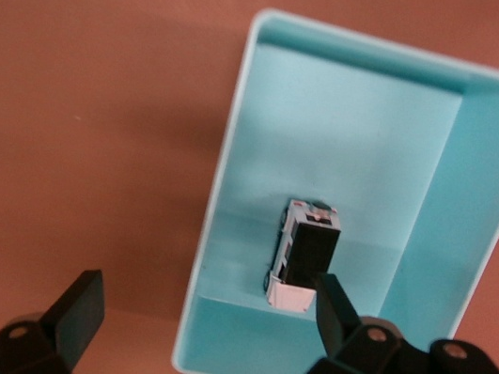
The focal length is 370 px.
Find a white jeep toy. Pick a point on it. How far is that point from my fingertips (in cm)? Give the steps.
Where the fingertips would meet: at (213, 282), depth ~ 16.4 cm
White jeep toy: at (304, 255), depth ~ 35.3 cm
Ahead = object depth - fingertip depth = 35.3 - 16.4 = 18.9 cm
Right of the fingertips ~ 7.6 cm
Down from the fingertips ~ 4.2 cm
Total distance = sqrt(ahead**2 + right**2 + down**2) = sqrt(18.9**2 + 7.6**2 + 4.2**2) = 20.8 cm
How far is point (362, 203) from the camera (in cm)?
39.9
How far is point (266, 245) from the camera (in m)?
0.409
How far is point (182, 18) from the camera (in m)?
0.353
